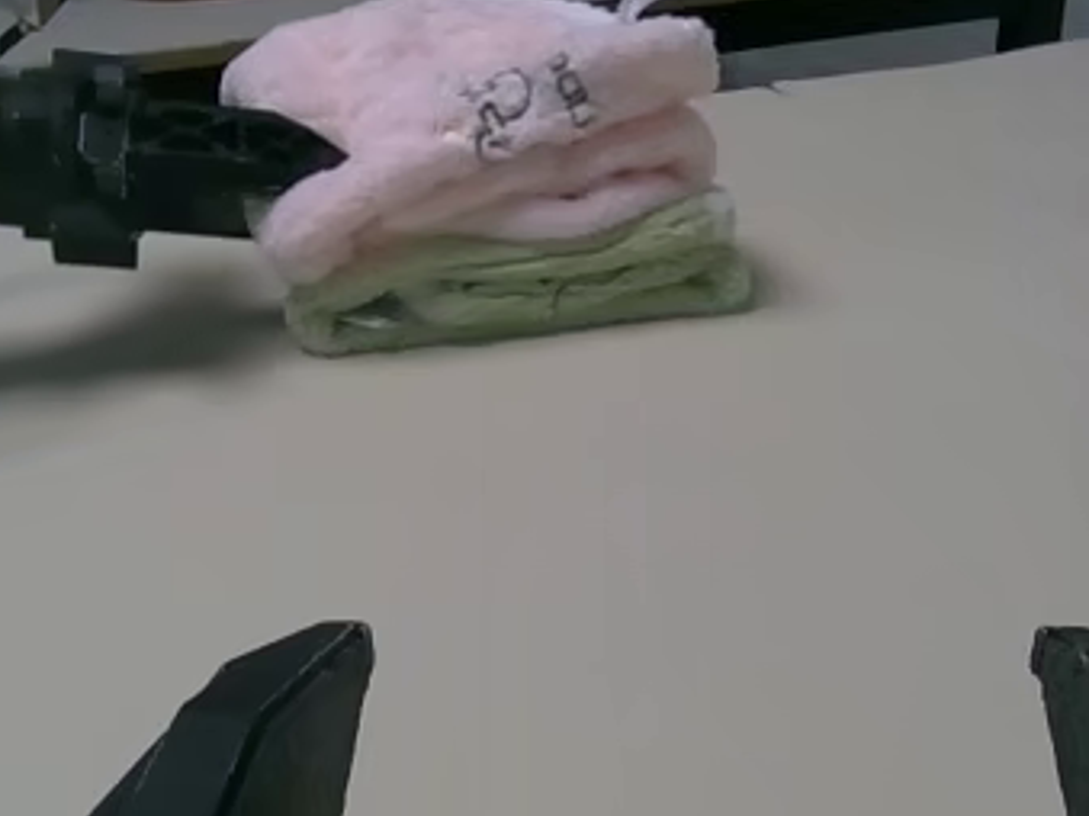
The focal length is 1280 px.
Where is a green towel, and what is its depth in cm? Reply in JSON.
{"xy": [663, 265], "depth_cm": 49.2}
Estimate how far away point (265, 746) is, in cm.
9.8
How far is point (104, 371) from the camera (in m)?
0.481
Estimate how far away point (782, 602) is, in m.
0.321
